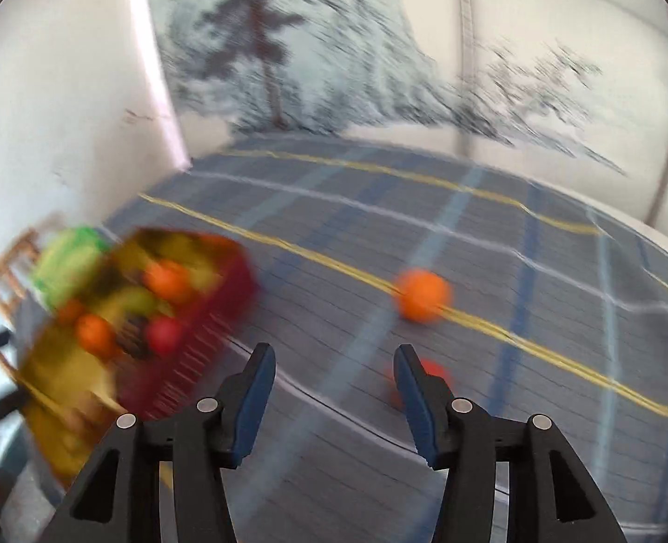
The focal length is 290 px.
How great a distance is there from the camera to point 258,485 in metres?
0.13

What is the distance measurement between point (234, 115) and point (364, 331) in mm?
821

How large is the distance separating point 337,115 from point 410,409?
69.5 cm

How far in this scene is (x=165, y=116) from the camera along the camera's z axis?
86.1 cm

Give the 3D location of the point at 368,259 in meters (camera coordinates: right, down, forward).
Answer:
(0.032, -0.011, 0.264)

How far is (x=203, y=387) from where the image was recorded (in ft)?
0.59

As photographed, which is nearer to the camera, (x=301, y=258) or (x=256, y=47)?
(x=301, y=258)

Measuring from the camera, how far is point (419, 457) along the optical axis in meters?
0.13

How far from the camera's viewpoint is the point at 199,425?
2.45 inches

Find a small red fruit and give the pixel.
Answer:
(439, 372)

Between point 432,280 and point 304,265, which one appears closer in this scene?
point 432,280

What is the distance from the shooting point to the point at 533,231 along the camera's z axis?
0.28 m

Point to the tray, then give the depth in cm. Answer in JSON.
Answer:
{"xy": [201, 355], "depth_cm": 18.0}

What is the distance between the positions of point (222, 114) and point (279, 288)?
2.591ft

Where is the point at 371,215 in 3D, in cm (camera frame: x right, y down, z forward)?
(4.3, -6.4, 32.2)

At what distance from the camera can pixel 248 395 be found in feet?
0.26

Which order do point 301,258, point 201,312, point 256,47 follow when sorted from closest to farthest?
point 201,312 → point 301,258 → point 256,47

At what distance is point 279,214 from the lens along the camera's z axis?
34.4 centimetres

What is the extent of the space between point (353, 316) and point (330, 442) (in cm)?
9.8
